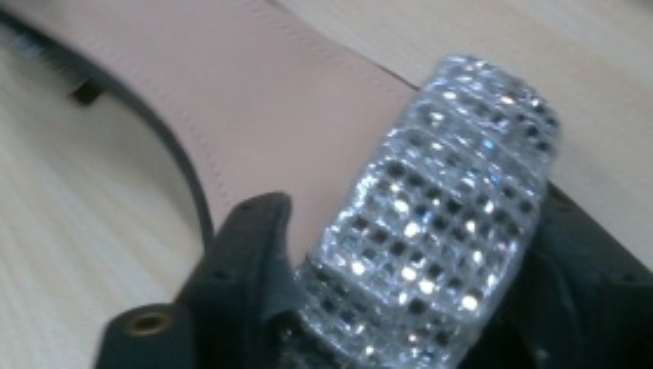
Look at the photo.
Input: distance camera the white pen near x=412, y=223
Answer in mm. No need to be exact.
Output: No white pen in this image.
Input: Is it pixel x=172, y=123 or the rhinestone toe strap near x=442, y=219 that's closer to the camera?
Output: The rhinestone toe strap near x=442, y=219.
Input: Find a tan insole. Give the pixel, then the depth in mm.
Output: x=207, y=64, 171 millimetres
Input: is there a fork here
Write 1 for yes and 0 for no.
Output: 0
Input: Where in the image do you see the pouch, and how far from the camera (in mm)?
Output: Not in frame.
